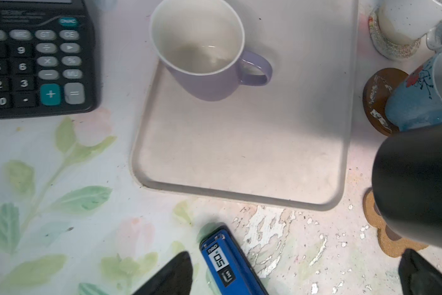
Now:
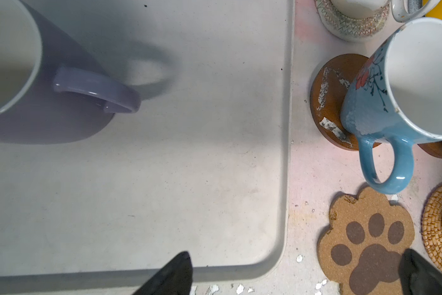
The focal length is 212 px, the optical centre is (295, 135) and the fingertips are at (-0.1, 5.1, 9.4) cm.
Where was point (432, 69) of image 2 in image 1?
out of view
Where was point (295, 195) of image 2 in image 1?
[350, 161]
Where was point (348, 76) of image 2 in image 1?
[391, 83]
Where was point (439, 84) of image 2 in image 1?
out of view
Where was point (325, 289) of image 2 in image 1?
[367, 232]
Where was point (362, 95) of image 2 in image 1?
[411, 91]
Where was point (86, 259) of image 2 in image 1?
[214, 181]
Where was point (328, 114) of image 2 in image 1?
[376, 107]
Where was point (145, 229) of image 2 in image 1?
[252, 167]
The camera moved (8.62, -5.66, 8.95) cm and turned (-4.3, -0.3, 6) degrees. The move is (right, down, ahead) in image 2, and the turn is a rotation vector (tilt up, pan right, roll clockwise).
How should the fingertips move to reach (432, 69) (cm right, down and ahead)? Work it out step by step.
Same point in image 1: out of view, so can't triangulate
Estimated depth ≈ 16.8 cm
Right of the camera ≈ 10.9 cm
Down from the camera ≈ -4.9 cm
Offset = (right, down, depth) - fingertips = (10.9, -4.9, 16.8) - (-0.1, 5.1, 9.4) = (11.0, -10.0, 7.4) cm
Between the fingers? no
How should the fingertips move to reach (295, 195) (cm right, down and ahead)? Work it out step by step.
Same point in image 1: (350, 161)
Lens distortion: small
Corrected for the turn = (350, 161) rotated by (4.3, 0.3, -6) degrees = (352, 139)
Disparity in x = 352 - 295 = 57 px
Pixels from centre = 352 - 295 = 57 px
Depth = (focal length * move right - pixels from centre * move ahead) / disparity = (212 * 8.62 - 57 * 8.95) / 57 = (1827.44 - 510.15) / 57 = 1317.29 / 57 = 23.1 cm
Right of the camera ≈ 0.0 cm
Down from the camera ≈ 6.0 cm
Offset = (right, down, depth) - fingertips = (0.0, 6.0, 23.1) - (-0.1, 5.1, 9.4) = (0.1, 0.9, 13.7) cm
Between the fingers? no
